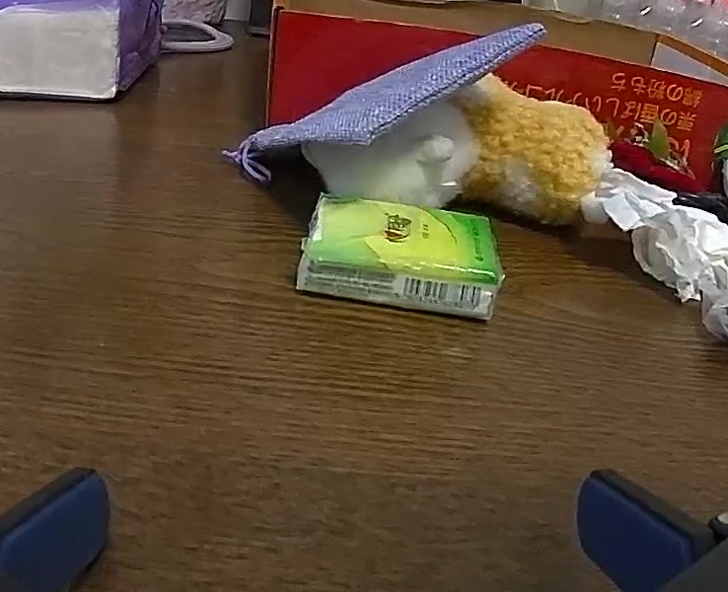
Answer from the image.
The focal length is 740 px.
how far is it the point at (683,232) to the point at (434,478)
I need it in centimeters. Straight line: 16.1 centimeters.
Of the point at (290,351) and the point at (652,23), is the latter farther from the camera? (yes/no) yes
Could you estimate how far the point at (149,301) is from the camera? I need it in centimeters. I'd say 23.8 centimeters.
